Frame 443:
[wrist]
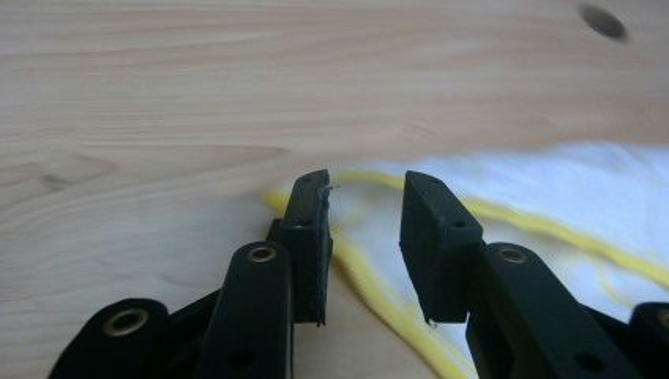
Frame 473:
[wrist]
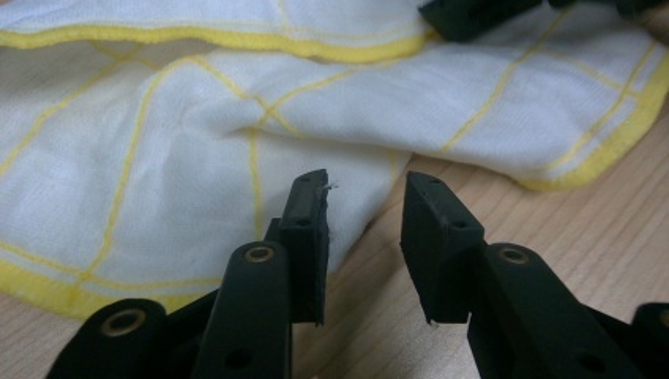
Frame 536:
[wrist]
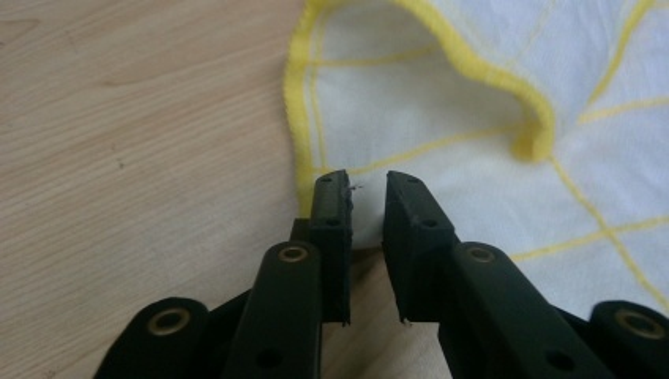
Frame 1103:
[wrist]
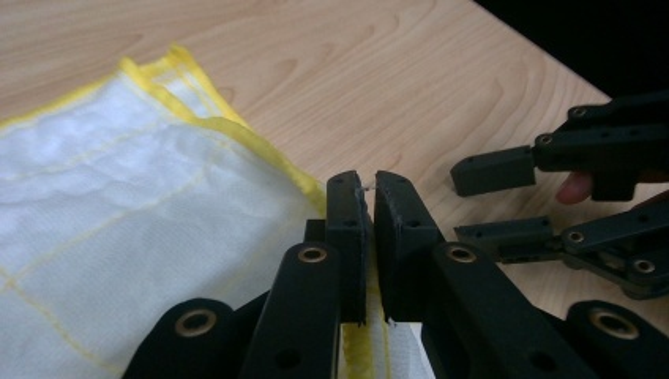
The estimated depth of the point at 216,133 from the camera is 0.18 m.
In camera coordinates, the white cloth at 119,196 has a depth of 0.15 m.
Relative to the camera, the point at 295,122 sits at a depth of 0.19 m.
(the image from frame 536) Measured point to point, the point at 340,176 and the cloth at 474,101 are 0.07 m apart.
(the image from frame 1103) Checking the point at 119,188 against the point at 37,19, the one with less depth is the point at 119,188.
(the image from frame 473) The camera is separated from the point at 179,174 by 0.11 m.
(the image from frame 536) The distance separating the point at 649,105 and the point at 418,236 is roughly 0.13 m.
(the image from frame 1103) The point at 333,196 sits 0.09 m from the camera.
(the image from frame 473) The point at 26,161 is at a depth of 0.12 m.
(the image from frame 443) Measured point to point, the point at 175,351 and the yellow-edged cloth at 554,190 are 0.20 m apart.
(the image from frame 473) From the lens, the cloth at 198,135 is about 0.11 m away.
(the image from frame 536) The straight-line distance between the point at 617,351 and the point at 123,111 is 0.16 m.
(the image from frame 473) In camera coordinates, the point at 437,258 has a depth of 0.07 m.
